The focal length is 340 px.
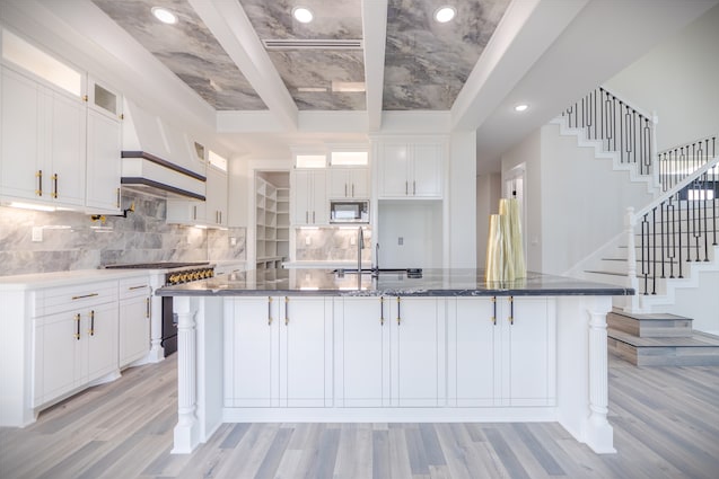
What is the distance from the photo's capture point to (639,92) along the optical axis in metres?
6.41

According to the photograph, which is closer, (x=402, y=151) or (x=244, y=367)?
(x=244, y=367)

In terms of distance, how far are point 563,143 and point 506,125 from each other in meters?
1.10

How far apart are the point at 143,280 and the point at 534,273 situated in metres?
3.43

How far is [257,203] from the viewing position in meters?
6.01

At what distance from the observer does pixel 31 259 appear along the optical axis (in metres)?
2.73

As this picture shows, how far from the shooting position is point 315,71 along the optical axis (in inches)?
134

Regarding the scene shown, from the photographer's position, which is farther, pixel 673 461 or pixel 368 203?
pixel 368 203

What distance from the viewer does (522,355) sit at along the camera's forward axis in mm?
2207

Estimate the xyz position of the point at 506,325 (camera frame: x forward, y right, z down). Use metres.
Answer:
(2.20, 0.95, 0.56)

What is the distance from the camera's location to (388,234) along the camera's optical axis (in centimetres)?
520

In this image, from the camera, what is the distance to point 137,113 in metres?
3.42

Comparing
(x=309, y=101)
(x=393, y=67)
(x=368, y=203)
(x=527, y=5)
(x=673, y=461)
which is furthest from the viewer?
(x=368, y=203)

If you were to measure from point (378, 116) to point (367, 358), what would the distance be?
284 cm

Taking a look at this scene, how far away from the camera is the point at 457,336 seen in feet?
7.22

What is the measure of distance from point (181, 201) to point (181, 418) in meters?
3.26

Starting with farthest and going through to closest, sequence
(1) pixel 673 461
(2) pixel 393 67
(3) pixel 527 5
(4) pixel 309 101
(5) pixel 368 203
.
(5) pixel 368 203 → (4) pixel 309 101 → (2) pixel 393 67 → (3) pixel 527 5 → (1) pixel 673 461

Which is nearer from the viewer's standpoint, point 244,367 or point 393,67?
point 244,367

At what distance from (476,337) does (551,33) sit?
2118 mm

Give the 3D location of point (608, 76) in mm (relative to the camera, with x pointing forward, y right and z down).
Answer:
(3304, 2426, -1591)

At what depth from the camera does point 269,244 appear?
6.96m

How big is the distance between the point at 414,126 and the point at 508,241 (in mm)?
2747

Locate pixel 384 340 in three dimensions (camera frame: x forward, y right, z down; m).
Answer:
(2.22, 0.16, 0.66)
